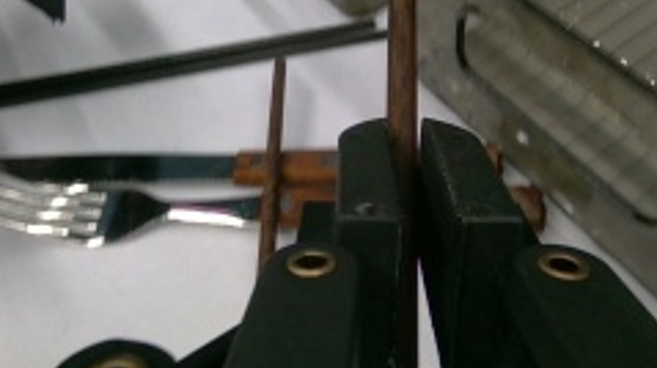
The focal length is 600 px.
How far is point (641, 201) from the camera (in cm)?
16.9
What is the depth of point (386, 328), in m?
0.07
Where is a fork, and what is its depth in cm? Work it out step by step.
Pixel: (83, 212)
Opposite edges: (114, 240), (119, 188)
Apparent size = sqrt((119 - 114)^2 + (240 - 188)^2) = 52 px
True size ≈ 2.0 cm
Distance from the camera = focal length * true size / apparent size = 600 * 2.0 / 52 = 23.1 cm
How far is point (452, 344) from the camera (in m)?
0.07
